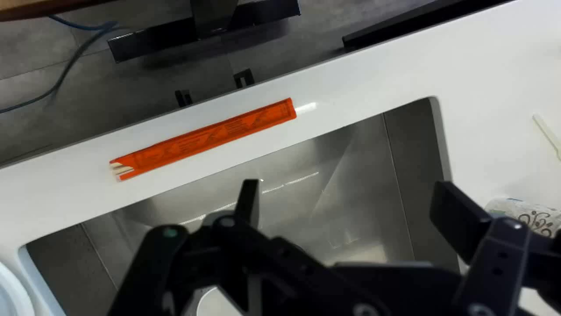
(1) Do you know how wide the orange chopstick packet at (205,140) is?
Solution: 3 centimeters or so.
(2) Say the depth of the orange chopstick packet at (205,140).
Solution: Around 38 centimeters.
